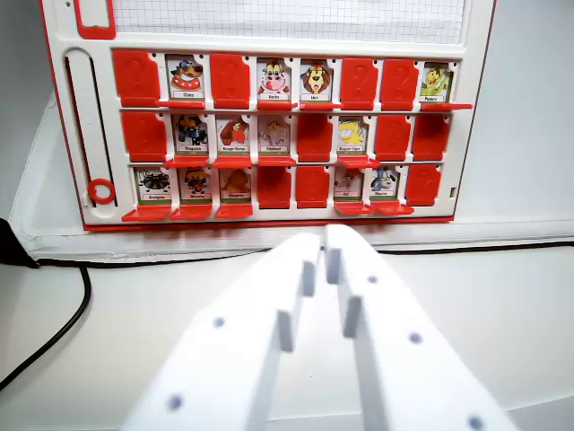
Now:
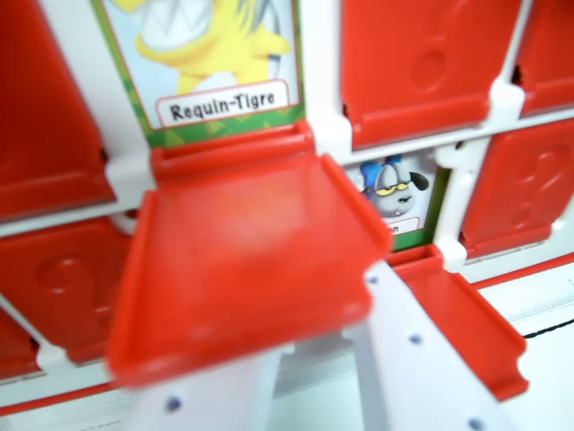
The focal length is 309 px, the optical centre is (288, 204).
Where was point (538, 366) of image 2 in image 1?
[438, 266]
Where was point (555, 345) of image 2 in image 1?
[447, 260]
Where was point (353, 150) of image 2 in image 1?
[369, 160]
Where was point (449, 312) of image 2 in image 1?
[392, 208]
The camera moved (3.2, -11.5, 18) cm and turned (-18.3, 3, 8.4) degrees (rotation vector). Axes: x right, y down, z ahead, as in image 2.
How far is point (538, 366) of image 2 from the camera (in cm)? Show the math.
Match in image 1: (438, 266)
Lens distortion: small
Without the rotation = (438, 266) rotated by (18.3, -3, -8.4) degrees = (418, 145)
Disparity in y = 145 - 366 = -221 px
Pixels from centre = 145 - 204 = -59 px
Depth = (focal length × move down - pixels from centre × move ahead) / disparity = (309 × (-11.5) - (-59) × 18) / (-221) = (-3553.5 - (-1062)) / (-221) = -2491.5 / (-221) = 11.3 cm
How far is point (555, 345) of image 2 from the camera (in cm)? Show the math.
Match in image 1: (447, 260)
Lens distortion: small
Without the rotation = (447, 260) rotated by (18.3, -3, -8.4) degrees = (427, 138)
Disparity in y = 138 - 345 = -207 px
Pixels from centre = 138 - 204 = -66 px
Depth = (focal length × move down - pixels from centre × move ahead) / disparity = (309 × (-11.5) - (-66) × 18) / (-207) = (-3553.5 - (-1188)) / (-207) = -2365.5 / (-207) = 11.4 cm
